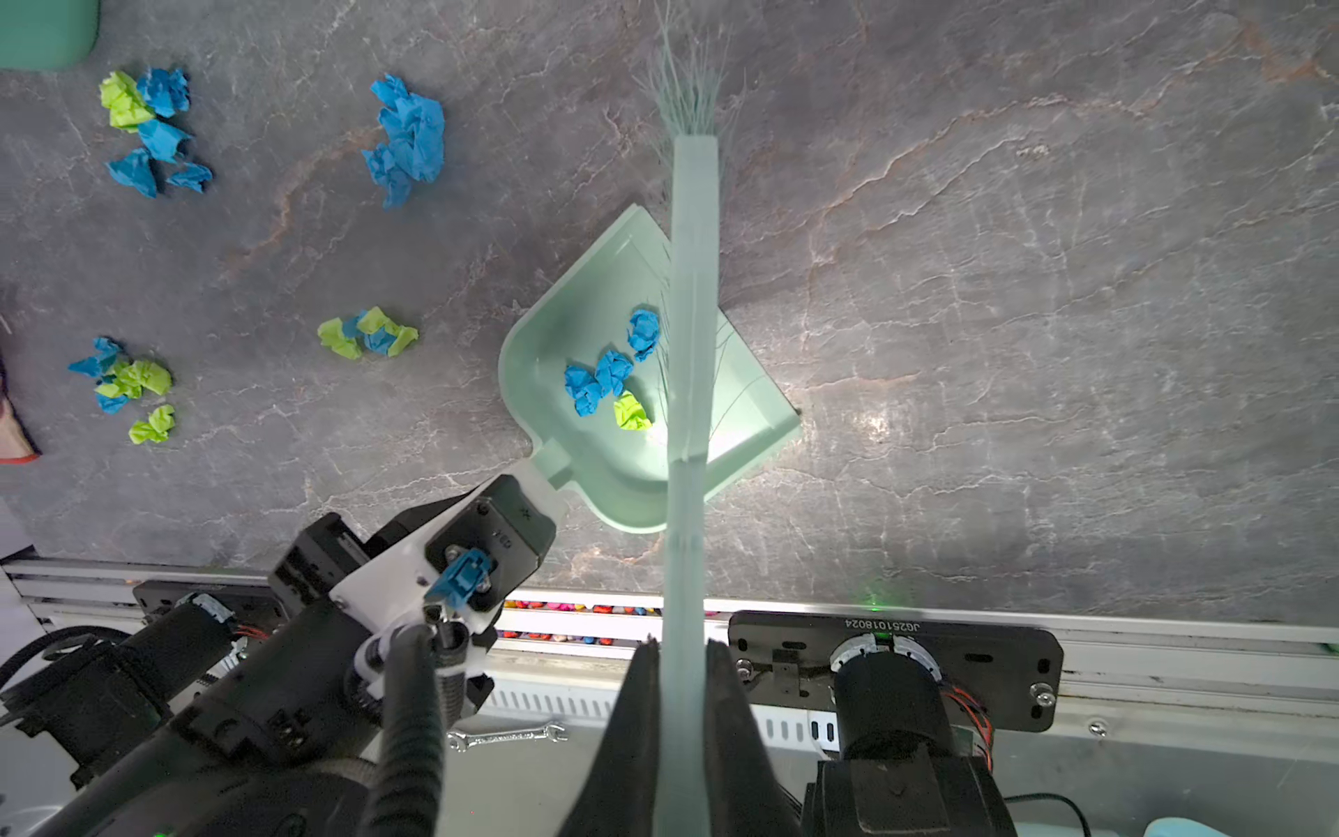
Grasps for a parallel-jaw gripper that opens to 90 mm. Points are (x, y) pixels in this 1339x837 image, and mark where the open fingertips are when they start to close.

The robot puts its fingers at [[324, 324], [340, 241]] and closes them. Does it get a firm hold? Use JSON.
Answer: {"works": false, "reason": "slips"}

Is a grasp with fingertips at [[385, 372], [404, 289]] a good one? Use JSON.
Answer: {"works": true}

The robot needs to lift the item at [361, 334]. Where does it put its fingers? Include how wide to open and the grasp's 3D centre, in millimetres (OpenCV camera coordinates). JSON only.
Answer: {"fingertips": [[316, 329], [429, 332]], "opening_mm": 89, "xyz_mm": [-202, -45, 309]}

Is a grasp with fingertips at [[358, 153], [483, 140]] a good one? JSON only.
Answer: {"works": true}

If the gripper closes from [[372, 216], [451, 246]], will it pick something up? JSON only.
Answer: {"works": false, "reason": "misses"}

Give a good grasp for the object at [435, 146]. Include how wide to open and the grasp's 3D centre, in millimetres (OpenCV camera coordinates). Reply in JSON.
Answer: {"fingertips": [[409, 66], [414, 222]], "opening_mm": 73, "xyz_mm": [-147, -133, 260]}

